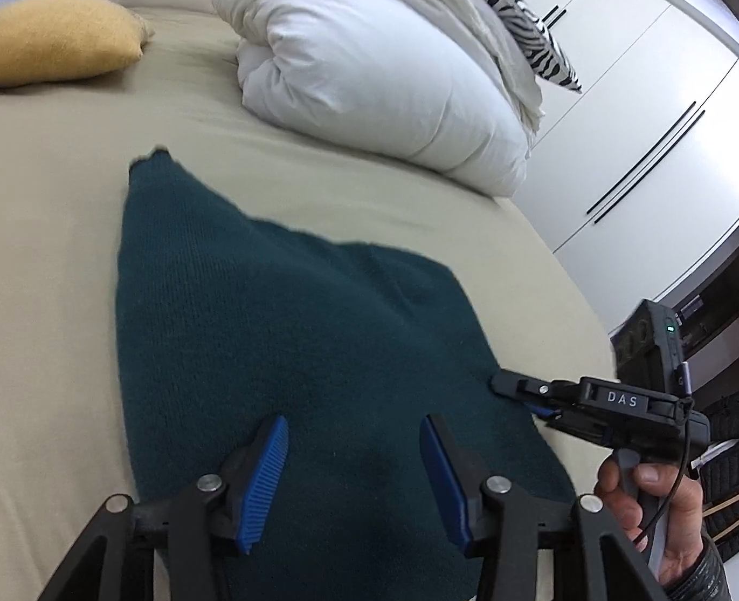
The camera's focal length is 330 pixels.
**Question:** From where this photo was taken, how far away is pixel (109, 211)?
**Answer:** approx. 0.157m

**Question:** Which is nearer in depth, pixel (519, 202) or pixel (291, 162)?
**Answer:** pixel (291, 162)

**Question:** I want to know how far pixel (622, 306) is from the camera.
**Answer:** approx. 1.202m

**Question:** please estimate depth for pixel (583, 349)
**Answer:** approx. 0.514m

**Question:** whether pixel (570, 128) is farther from the viewer than pixel (280, 90)
Return a boolean.
**Answer:** true

